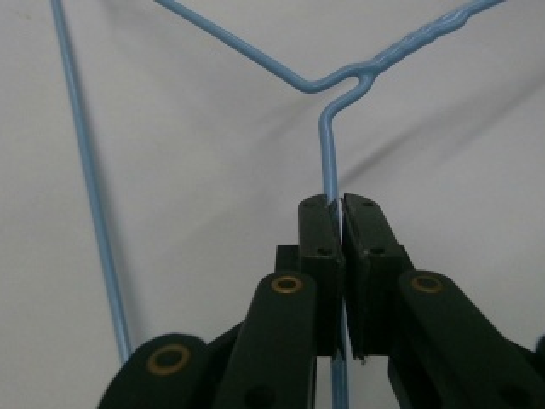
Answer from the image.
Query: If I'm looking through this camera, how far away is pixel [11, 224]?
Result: Close to 16.3 cm.
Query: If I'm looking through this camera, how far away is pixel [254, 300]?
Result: Close to 6.9 cm.
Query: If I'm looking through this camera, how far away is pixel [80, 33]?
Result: Close to 20.2 cm.
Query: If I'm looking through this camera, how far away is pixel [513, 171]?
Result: Close to 14.4 cm.
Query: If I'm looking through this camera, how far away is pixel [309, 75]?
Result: Close to 17.4 cm.
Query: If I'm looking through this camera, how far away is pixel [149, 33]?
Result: Close to 19.6 cm.
